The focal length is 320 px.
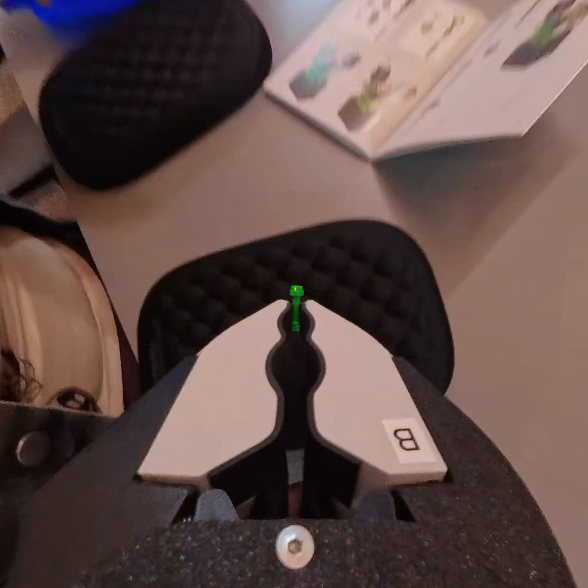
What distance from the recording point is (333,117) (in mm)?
228

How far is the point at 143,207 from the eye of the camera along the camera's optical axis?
0.25 meters

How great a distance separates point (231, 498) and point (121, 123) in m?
0.27

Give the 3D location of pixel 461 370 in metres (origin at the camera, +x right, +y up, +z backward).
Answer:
(0.093, -0.043, -0.172)

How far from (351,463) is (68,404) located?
23.7cm

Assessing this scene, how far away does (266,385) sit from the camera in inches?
3.29

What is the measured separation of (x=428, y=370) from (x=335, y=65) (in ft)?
0.71

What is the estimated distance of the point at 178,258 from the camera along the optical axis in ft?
0.75

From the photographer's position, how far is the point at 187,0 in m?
0.27

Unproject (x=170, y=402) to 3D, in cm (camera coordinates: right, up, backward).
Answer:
(-3.1, -2.8, -7.8)

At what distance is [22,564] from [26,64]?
0.41 meters

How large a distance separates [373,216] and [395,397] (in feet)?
0.49

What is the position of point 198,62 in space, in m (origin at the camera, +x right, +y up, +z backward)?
(-0.067, 0.160, -0.247)

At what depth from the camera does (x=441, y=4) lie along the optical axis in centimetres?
23.6

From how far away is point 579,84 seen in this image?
0.670 feet

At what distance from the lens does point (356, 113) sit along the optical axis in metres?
0.23

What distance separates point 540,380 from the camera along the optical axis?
0.533 ft
